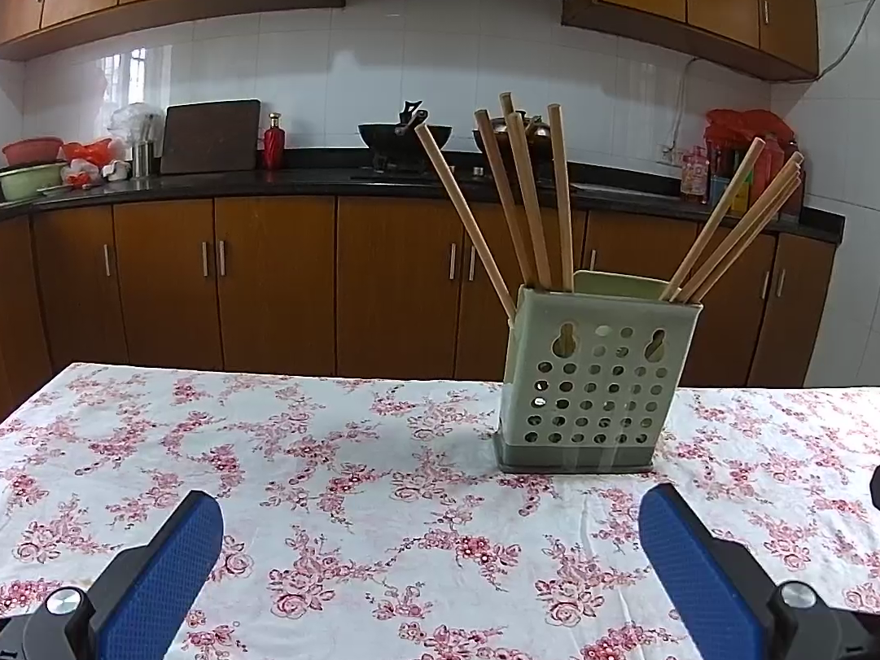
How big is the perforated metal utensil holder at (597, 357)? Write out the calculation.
Actual size ≈ 15.2 cm
Edge pixels: (583, 472), (612, 274)
Apparent size = sqrt((612 - 583)^2 + (472 - 274)^2) = 200 px
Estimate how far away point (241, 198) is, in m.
1.35
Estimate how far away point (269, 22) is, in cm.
162.4
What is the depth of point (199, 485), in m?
0.32
